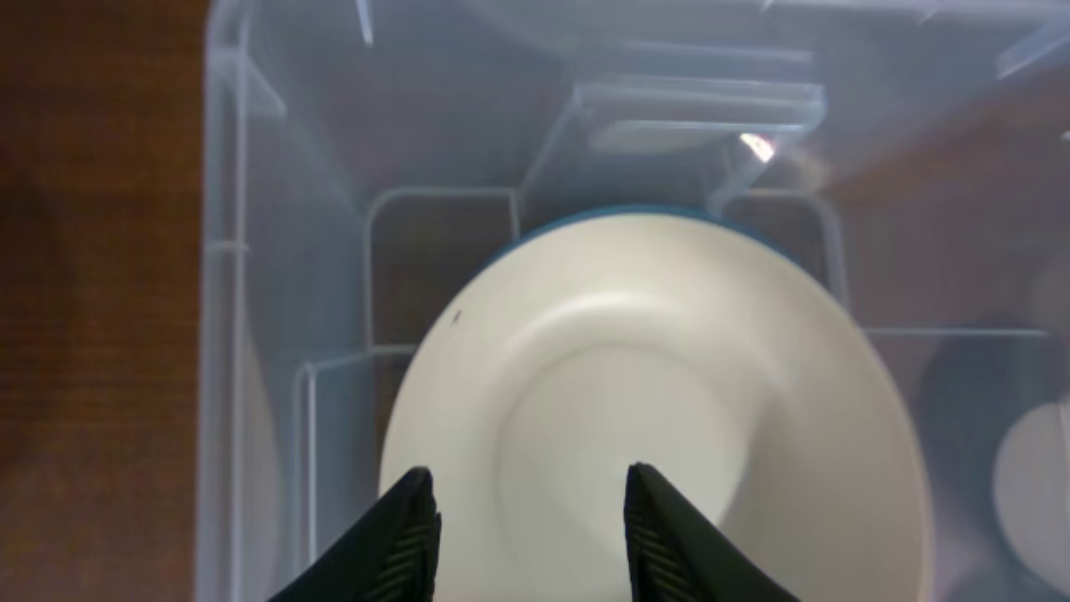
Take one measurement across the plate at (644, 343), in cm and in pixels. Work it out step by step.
Real size ≈ 19.0 cm
Edges: (395, 407), (903, 407)
Size in pixels = 903 - 395 = 508 px
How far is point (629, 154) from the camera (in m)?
0.222
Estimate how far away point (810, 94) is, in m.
0.189
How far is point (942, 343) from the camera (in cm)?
30.2
